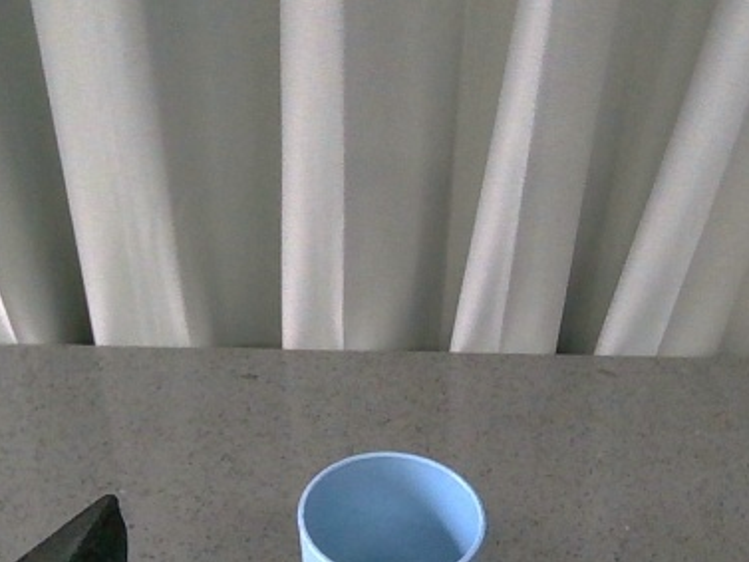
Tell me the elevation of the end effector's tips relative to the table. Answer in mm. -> 269mm.
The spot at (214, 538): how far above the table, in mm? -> 0mm.
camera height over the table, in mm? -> 340mm.
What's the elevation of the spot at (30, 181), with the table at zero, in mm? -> 134mm.
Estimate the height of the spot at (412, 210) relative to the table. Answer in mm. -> 121mm.
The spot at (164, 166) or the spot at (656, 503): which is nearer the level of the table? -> The spot at (656, 503).
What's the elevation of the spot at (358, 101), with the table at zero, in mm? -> 206mm.
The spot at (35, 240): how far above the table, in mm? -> 86mm.
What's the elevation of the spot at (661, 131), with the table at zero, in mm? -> 188mm.
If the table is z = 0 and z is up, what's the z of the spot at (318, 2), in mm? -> 269mm.
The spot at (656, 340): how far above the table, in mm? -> 19mm.
